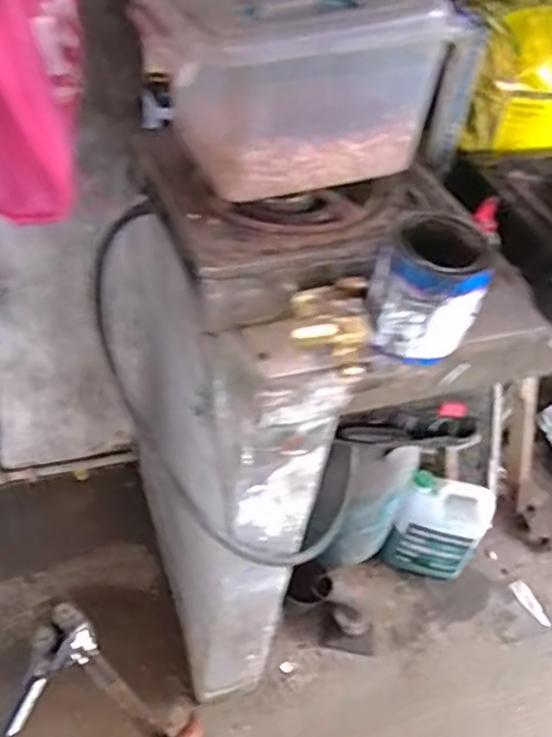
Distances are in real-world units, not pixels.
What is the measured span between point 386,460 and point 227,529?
0.424 meters

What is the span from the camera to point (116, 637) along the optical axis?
140.7cm

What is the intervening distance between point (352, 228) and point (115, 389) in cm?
87.4

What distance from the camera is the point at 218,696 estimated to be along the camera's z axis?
1.280 m

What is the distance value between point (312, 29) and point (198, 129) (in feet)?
0.494

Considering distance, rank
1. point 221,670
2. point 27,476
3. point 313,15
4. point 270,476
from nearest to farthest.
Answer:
point 313,15 < point 270,476 < point 221,670 < point 27,476

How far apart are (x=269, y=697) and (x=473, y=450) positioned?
0.779m

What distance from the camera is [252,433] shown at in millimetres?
790

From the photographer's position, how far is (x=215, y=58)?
0.600m

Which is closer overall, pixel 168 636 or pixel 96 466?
pixel 168 636

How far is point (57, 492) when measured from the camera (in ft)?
5.041

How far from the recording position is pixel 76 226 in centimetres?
111.8

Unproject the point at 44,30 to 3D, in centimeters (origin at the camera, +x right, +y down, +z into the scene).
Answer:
(-20.2, -29.4, 59.2)

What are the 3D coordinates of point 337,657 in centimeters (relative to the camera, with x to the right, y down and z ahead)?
(12.3, 58.1, 138.6)

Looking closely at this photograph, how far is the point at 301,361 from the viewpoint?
69.2 cm

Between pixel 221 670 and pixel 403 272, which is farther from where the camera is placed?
pixel 221 670

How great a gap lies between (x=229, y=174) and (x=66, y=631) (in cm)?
45.3

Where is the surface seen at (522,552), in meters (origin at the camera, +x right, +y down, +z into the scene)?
(0.568, 0.424, 1.600)

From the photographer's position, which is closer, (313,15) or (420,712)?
(313,15)

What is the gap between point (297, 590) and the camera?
141.7 cm

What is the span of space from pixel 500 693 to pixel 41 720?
0.893m

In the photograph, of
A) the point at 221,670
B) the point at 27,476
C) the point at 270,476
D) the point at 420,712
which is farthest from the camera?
the point at 27,476

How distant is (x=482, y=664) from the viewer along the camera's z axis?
4.625ft
